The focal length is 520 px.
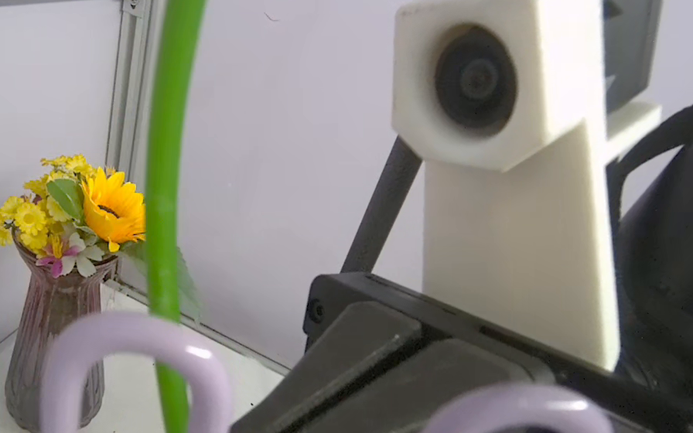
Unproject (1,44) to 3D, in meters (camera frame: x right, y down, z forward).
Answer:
(-0.314, -0.149, 0.443)

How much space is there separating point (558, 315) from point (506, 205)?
0.087ft

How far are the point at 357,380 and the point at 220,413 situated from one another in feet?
0.190

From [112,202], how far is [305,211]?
1.021ft

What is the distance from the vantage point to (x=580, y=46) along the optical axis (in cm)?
10.8

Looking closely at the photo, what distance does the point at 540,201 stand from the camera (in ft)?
0.399

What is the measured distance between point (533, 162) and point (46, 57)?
0.540m

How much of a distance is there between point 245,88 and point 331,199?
6.46 inches

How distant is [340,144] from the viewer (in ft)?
2.129

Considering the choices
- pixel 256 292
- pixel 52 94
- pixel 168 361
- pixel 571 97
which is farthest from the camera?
pixel 256 292

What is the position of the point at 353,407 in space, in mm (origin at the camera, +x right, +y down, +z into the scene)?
(1, 37, 106)

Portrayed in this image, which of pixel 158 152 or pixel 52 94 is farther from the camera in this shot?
pixel 52 94

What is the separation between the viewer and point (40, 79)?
511 mm

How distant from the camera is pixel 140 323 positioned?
0.055m

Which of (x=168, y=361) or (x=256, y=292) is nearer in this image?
(x=168, y=361)

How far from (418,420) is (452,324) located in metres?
0.032

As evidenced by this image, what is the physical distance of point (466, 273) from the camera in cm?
13.8

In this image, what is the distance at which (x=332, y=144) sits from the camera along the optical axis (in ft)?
2.136

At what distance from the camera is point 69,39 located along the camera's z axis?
0.535 metres

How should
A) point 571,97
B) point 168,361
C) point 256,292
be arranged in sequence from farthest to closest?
point 256,292
point 571,97
point 168,361

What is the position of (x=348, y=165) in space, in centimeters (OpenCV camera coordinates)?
(-0.5, -5.4, 65.5)

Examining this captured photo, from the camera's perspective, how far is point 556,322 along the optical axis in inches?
5.11
